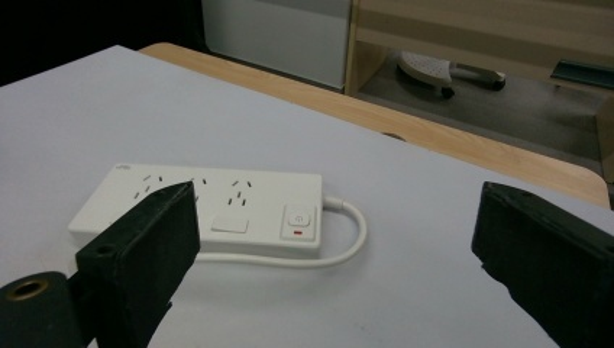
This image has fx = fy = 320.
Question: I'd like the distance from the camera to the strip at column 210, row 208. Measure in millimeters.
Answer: 278mm

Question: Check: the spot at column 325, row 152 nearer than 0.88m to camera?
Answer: yes

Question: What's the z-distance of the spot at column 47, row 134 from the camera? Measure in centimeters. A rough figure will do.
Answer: 40cm

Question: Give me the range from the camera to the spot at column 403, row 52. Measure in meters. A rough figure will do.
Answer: 1.82m

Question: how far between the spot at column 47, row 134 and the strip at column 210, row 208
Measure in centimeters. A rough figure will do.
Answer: 28cm

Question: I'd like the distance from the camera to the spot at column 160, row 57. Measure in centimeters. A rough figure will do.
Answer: 61cm

